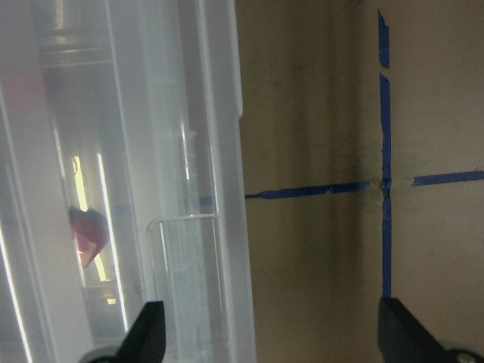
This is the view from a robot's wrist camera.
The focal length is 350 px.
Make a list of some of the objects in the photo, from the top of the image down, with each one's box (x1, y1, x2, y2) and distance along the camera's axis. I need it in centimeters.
blue tape strip: [378, 11, 390, 68], 34.2 cm
blue tape strip: [380, 74, 392, 297], 35.3 cm
blue tape strip: [412, 171, 484, 186], 37.3 cm
blue tape strip: [246, 182, 371, 200], 37.6 cm

